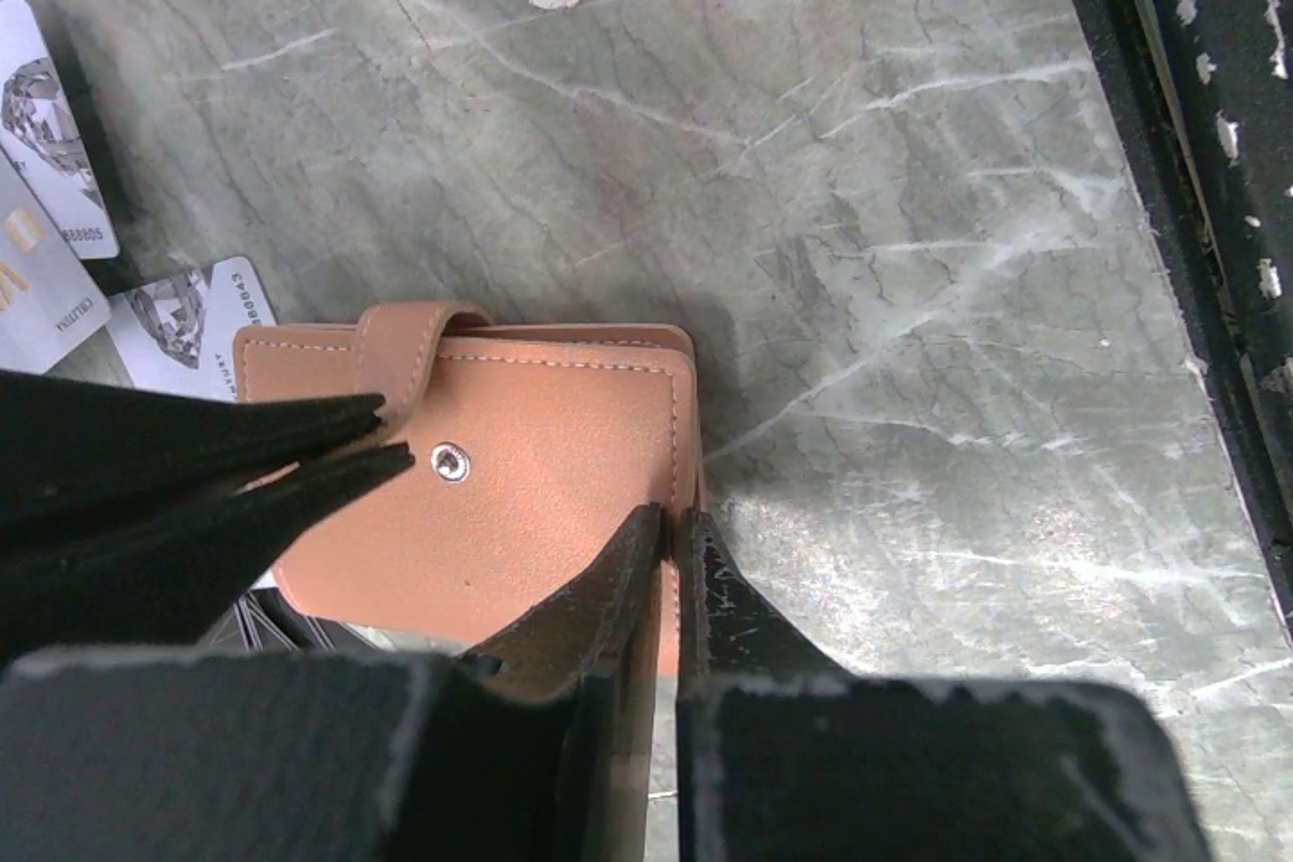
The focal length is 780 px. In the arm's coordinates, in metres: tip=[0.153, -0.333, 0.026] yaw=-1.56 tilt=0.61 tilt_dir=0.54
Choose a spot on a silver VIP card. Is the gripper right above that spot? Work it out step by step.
Silver VIP card: pixel (4, 85)
Where the gripper would land: (705, 494)
Offset right in the image ≈ -0.161 m
Offset up in the image ≈ 0.080 m
Image right, in the arm's axes = (cos(yaw), sin(yaw)) = (cos(-1.56), sin(-1.56)) = (0.011, -1.000)
Image up, in the arm's axes = (-sin(yaw), cos(yaw)) = (1.000, 0.011)
Move = offset right × image right + offset up × image up = -0.161 × (0.011, -1.000) + 0.080 × (1.000, 0.011) = (0.078, 0.162) m
Goal = tip + move = (0.153, -0.333) + (0.078, 0.162) = (0.231, -0.171) m
Length of the move = √(0.078² + 0.162²) = 0.180 m
Lined up (within 0.02 m)? 0.180 ≥ 0.02, so no
